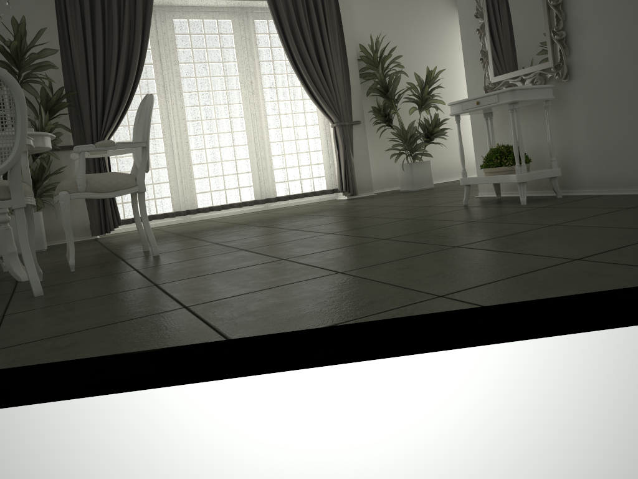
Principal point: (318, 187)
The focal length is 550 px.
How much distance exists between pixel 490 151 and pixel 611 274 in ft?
8.42

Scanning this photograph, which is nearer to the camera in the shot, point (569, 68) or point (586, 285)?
point (586, 285)

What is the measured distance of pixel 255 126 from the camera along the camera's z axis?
6396 millimetres

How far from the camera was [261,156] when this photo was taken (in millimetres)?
6521

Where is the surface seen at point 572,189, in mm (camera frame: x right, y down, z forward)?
(1846, 13, 4009)

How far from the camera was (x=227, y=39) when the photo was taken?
634 centimetres

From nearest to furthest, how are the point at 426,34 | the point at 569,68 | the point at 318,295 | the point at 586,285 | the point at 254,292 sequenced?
the point at 586,285 < the point at 318,295 < the point at 254,292 < the point at 569,68 < the point at 426,34

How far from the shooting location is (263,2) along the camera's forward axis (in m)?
6.56

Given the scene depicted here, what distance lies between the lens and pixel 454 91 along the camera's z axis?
8.23 m

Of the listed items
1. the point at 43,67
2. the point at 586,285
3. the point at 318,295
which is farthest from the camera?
the point at 43,67

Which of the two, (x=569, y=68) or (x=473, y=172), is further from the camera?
(x=473, y=172)

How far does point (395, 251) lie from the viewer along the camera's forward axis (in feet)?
8.22

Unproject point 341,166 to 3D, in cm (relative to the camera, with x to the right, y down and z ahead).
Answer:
(28, -26, 666)

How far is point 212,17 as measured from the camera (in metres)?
6.24

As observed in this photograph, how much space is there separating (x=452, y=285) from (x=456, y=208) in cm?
249

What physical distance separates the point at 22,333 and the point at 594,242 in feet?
6.84

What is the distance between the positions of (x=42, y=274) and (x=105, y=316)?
51.3 inches

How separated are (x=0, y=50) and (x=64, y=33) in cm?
92

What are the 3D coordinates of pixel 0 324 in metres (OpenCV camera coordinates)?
(-1.16, 0.50, 2.01)

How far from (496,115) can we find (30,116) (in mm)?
4434

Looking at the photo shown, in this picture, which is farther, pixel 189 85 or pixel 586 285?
pixel 189 85

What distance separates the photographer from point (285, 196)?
6.53 m

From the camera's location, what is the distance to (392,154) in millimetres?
7027
